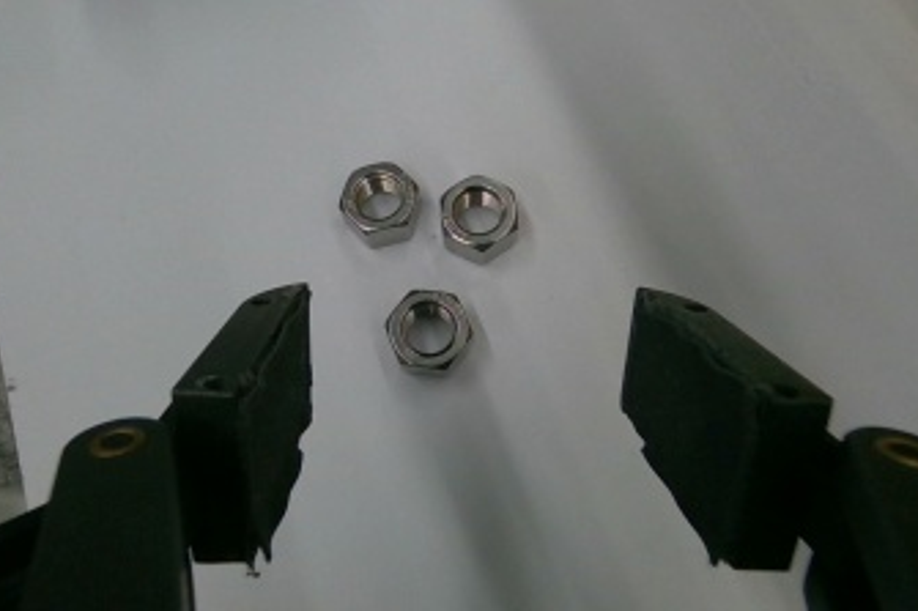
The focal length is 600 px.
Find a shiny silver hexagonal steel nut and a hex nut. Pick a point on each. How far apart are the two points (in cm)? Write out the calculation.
Shiny silver hexagonal steel nut: at (376, 182), depth ≈ 17.6 cm
Hex nut: at (478, 193), depth ≈ 17.2 cm
Offset in the image plane ≈ 3.0 cm
Depth offset = 17.6 - 17.2 = 0.4 cm
Straight-line distance = √(offset in the image plane² + depth offset²) = √(3.0² + 0.4²) = 3.0 cm
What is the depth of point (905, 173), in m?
0.171
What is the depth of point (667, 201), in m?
0.174
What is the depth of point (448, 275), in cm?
17.3
